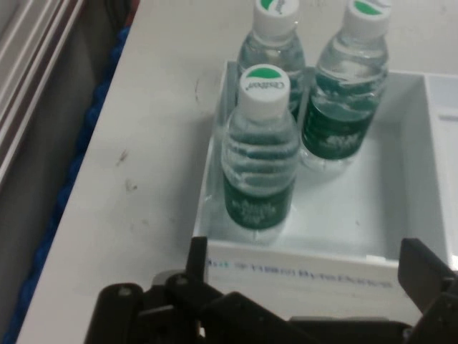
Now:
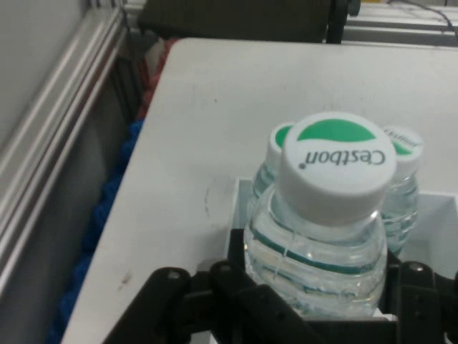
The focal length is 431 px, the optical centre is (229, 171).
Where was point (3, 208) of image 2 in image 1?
[1, 100]
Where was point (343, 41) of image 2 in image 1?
out of view
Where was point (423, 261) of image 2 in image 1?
[392, 140]
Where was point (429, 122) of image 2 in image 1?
[410, 19]
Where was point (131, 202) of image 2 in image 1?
[124, 91]
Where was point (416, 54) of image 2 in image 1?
out of view
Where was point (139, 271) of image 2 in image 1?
[134, 150]
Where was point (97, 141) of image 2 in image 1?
[86, 50]
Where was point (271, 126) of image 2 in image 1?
hidden
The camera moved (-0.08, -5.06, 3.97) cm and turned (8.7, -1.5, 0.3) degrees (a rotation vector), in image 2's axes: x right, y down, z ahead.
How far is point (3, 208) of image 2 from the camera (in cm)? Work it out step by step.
In image 1: (1, 100)
Lens distortion: small
Corrected for the turn = (1, 100) rotated by (-8.7, 1.5, -0.3) degrees = (18, 168)
Shift in y = 168 - 208 = -40 px
Pixels from centre = 168 - 171 = -3 px
Depth = (focal length × move down - pixels from centre × move ahead) / shift = (431 × (-5.06) - (-3) × 3.97) / (-40) = (-2180.86 - (-11.91)) / (-40) = -2168.95 / (-40) = 54.2 cm
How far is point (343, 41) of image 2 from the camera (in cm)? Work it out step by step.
In image 1: out of view, so can't triangulate
Depth ≈ 75.1 cm
